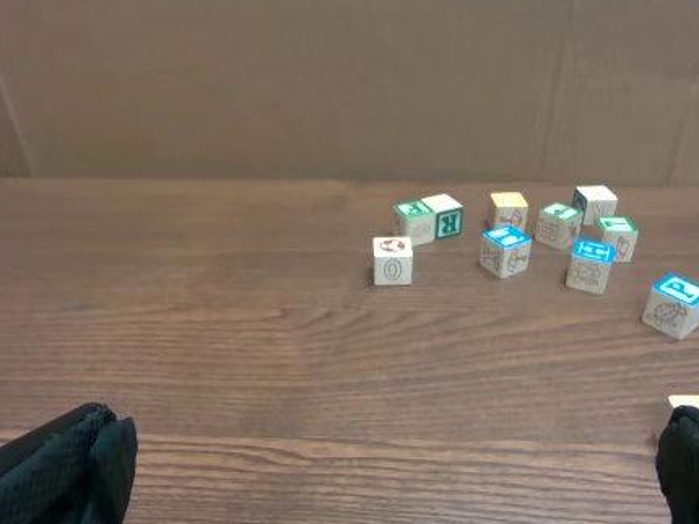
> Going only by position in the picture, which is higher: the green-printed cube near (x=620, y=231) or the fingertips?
the green-printed cube near (x=620, y=231)
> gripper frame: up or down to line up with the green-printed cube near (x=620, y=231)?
down
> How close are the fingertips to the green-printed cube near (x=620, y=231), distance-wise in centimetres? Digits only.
41.3
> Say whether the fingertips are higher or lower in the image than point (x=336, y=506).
higher
